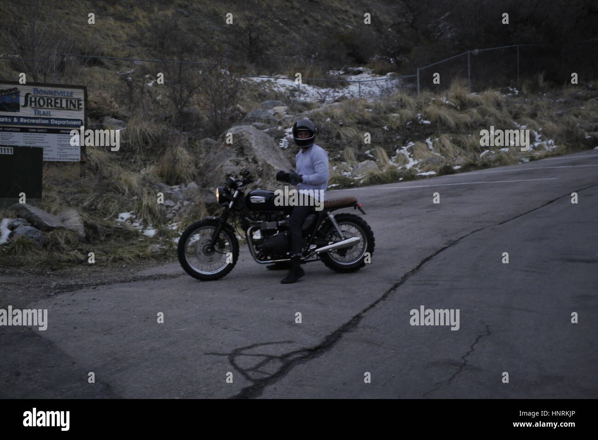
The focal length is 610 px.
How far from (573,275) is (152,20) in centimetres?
3265

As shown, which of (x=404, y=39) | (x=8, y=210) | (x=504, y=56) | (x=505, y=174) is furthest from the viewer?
(x=404, y=39)

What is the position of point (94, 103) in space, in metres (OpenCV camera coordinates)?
(-5.94, -3.37, 17.83)

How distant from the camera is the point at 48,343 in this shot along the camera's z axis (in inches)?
210

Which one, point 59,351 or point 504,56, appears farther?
point 504,56

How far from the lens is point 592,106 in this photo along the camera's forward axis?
2455 cm

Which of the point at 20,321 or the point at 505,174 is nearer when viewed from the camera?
the point at 20,321

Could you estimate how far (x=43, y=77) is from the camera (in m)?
18.0

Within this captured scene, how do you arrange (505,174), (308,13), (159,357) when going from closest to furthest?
(159,357), (505,174), (308,13)

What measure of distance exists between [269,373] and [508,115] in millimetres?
20922

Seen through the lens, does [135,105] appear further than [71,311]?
Yes

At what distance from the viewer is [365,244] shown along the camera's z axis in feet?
26.1

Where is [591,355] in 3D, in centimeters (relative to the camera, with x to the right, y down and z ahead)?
(226, 105, 474)

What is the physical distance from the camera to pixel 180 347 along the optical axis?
517 centimetres

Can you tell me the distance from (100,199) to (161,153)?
13.2 feet

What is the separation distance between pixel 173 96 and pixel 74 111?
537 centimetres

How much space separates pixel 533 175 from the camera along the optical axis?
16.0 meters

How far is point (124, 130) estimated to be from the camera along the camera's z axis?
16641 millimetres

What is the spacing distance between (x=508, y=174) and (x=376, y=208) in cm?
547

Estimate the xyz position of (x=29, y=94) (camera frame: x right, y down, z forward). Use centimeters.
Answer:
(-607, -284, 1386)

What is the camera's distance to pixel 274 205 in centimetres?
775

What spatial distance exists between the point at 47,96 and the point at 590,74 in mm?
24422

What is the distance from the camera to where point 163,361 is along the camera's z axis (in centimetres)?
486
